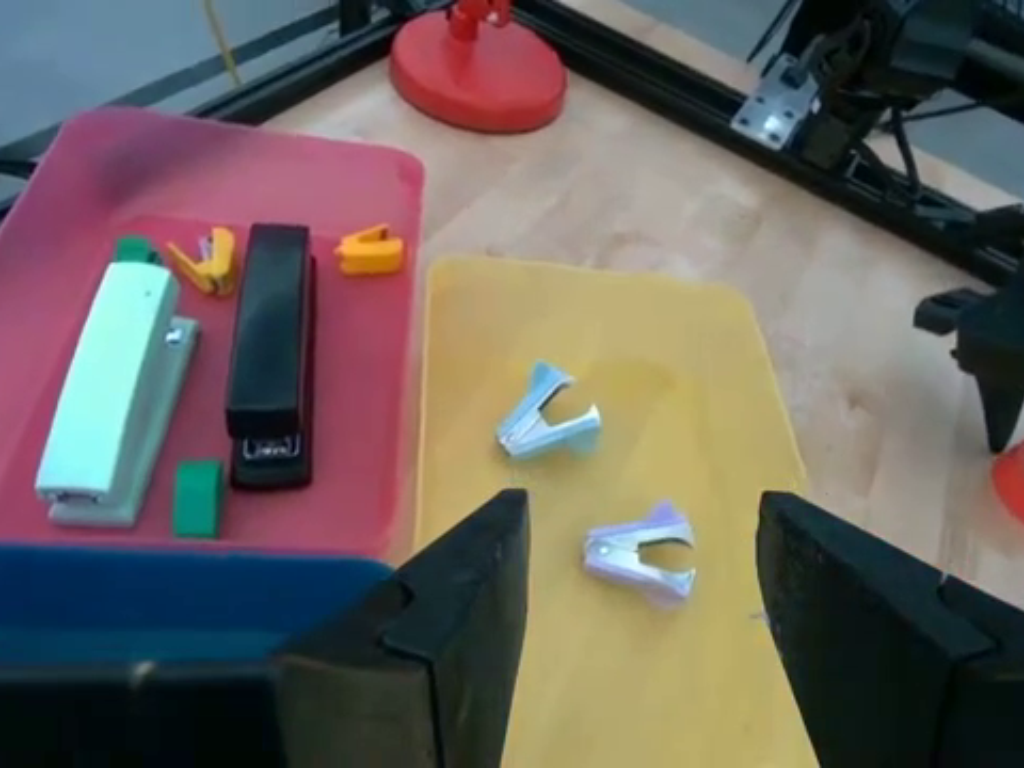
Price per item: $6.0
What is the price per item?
$6.0

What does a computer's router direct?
Network traffic

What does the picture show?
A robot gripper is above a wooden table with office tools sorted on coloured mats or trays.

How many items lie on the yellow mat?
There are two items on the yellow mat.

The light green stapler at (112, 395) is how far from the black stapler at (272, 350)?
67 mm

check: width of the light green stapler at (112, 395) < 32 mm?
no

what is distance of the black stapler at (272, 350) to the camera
317 mm

